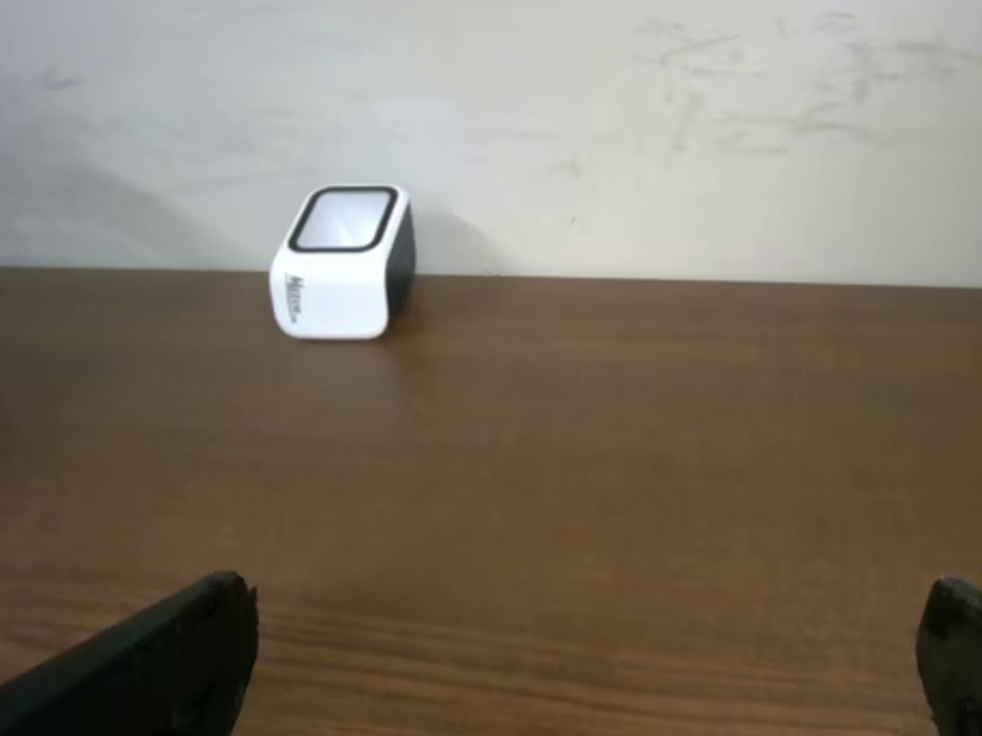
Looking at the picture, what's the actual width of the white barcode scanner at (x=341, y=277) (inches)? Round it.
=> 4 in
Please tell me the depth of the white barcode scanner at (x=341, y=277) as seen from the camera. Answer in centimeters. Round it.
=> 51 cm
